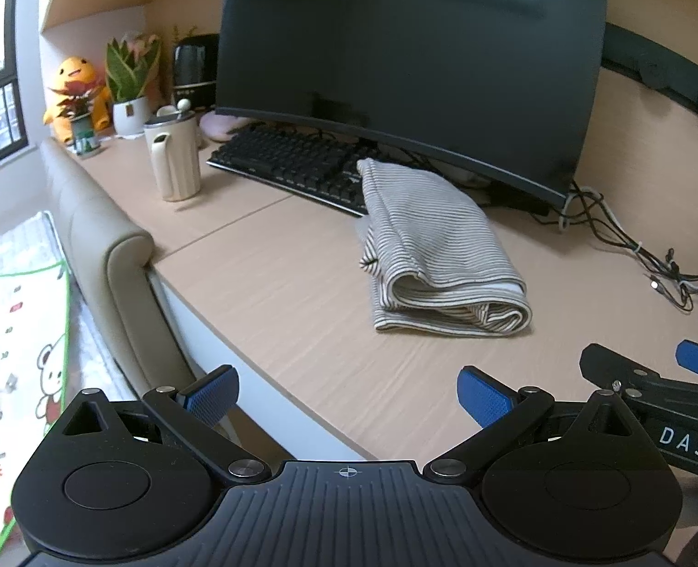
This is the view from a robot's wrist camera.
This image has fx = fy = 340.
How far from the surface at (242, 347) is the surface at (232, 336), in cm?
1.8
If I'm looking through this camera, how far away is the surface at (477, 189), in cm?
57.3
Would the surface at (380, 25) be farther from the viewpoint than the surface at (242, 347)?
yes
